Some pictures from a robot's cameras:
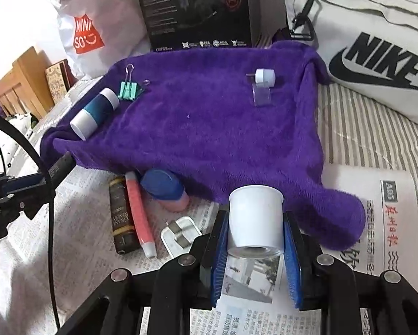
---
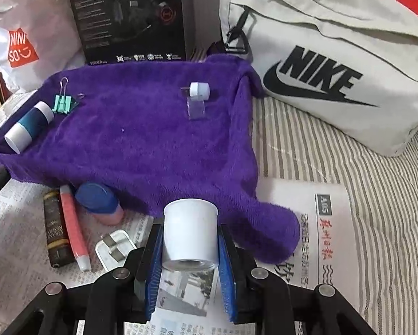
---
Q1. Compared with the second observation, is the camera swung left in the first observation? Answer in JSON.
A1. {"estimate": "yes"}

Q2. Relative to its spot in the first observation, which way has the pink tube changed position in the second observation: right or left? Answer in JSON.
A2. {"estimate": "left"}

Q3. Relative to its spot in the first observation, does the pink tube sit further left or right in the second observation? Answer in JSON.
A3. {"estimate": "left"}

